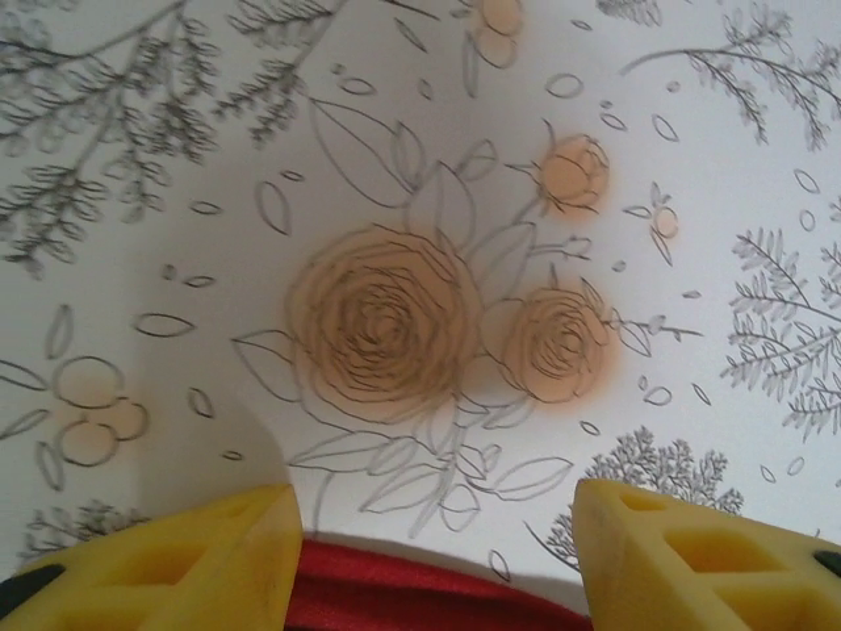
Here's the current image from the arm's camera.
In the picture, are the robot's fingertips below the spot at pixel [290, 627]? no
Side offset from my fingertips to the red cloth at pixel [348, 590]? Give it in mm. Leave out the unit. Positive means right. -17
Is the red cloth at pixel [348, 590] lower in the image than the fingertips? yes
